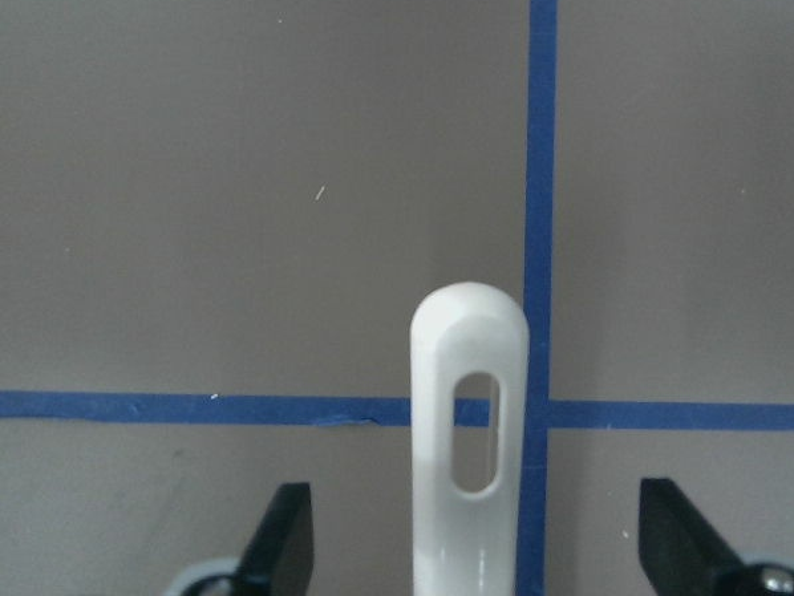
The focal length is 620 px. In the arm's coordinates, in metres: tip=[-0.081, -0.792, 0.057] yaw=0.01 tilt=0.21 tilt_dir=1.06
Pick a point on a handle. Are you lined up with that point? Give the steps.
Handle: at (468, 329)
Spot straight below the gripper: (448, 459)
Offset right in the picture: about 0.007 m
Offset up in the picture: about 0.044 m
Picture right, in the arm's axes = (cos(yaw), sin(yaw)) = (cos(0.01), sin(0.01)) = (1.000, 0.010)
Picture up, in the arm's axes = (-sin(yaw), cos(yaw)) = (-0.010, 1.000)
Move = offset right * picture right + offset up * picture up = 0.007 * (1.000, 0.010) + 0.044 * (-0.010, 1.000) = (0.007, 0.044) m
Target = tip + move = (-0.081, -0.792) + (0.007, 0.044) = (-0.074, -0.748) m
Length of the move = sqrt(0.007^2 + 0.044^2) = 0.045 m
Lined up (within 0.02 m)? 0.045 >= 0.02, so no
